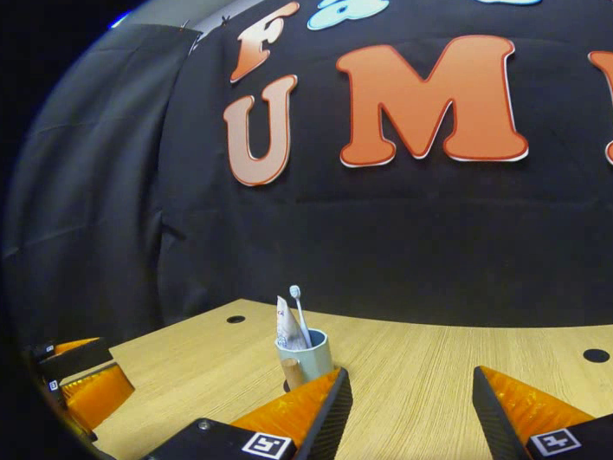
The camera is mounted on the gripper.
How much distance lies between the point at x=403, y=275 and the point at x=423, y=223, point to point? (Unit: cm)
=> 13 cm
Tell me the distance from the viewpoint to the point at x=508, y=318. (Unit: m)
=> 0.43 m
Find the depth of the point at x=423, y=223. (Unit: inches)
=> 20 in
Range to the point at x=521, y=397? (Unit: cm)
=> 7 cm
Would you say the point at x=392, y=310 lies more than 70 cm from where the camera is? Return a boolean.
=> False
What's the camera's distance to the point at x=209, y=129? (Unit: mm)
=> 695 mm
